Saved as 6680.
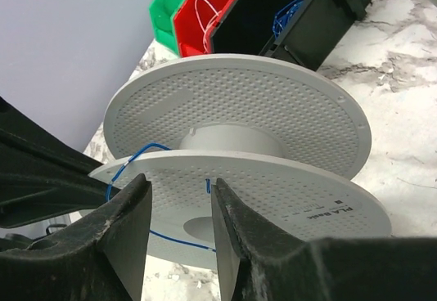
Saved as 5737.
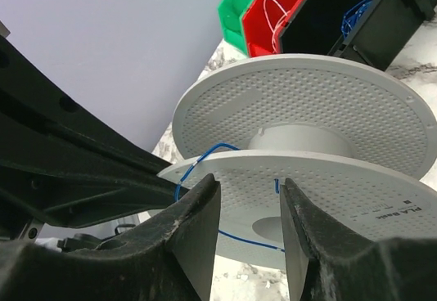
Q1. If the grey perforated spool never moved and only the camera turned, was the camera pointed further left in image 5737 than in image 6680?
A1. yes

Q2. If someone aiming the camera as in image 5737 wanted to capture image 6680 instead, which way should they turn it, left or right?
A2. right

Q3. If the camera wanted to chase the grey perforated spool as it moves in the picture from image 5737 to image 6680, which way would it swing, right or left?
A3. left

